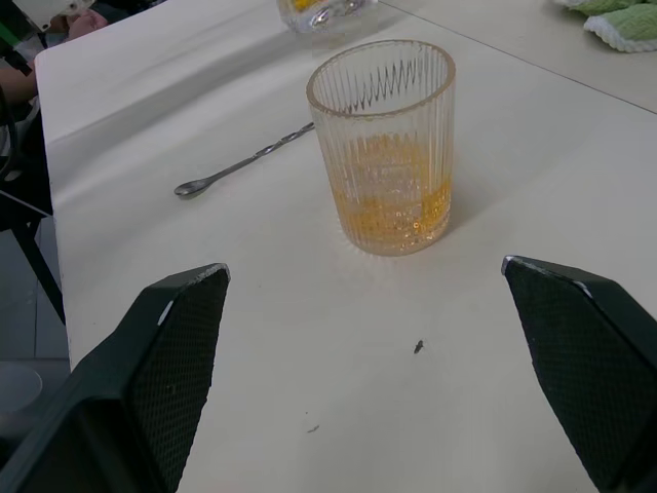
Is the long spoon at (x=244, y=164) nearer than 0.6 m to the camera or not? Yes
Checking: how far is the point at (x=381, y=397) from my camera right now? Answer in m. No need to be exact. Estimated at 0.18 m.
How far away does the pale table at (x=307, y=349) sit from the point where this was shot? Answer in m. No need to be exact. Depth: 0.20 m.
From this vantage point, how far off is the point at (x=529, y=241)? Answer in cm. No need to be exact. 22 cm or so.
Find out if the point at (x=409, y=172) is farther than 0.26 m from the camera No
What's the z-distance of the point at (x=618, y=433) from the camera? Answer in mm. It's roughly 65 mm from the lens.
